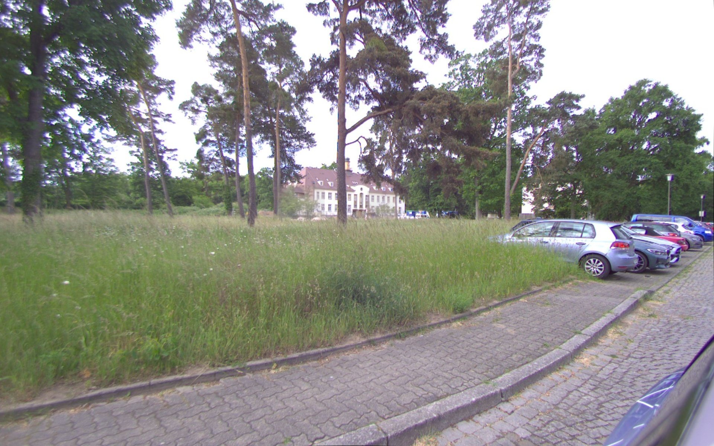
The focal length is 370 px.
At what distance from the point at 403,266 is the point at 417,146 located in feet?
39.4

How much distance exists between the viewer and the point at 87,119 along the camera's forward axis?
47.6ft

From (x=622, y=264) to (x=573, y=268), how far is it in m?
1.51

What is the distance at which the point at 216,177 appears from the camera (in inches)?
2227

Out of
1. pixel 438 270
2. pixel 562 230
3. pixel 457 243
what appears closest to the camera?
pixel 438 270

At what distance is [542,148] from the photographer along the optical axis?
56020mm

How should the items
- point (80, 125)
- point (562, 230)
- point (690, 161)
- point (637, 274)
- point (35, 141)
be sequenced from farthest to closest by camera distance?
1. point (690, 161)
2. point (80, 125)
3. point (35, 141)
4. point (637, 274)
5. point (562, 230)

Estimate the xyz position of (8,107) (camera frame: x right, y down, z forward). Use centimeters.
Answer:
(-1166, -362, 1253)

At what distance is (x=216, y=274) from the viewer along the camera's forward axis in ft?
16.0

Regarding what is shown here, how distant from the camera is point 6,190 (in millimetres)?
14658

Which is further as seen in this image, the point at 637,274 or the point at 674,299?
the point at 637,274

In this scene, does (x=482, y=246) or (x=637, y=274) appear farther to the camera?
(x=637, y=274)

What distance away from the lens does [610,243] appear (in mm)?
9169

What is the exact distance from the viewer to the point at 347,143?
16.4m

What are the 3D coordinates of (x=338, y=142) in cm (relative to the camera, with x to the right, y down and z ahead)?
(-63, -328, 1644)

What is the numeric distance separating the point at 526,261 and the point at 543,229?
2.09m

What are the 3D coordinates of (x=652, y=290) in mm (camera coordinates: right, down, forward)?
(5944, 1359, 7307)

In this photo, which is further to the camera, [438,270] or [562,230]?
[562,230]

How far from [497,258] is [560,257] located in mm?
2665

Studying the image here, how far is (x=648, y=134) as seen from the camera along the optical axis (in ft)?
209

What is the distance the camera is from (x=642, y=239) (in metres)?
11.2

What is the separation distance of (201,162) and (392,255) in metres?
54.4

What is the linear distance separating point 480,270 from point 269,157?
52.4 m
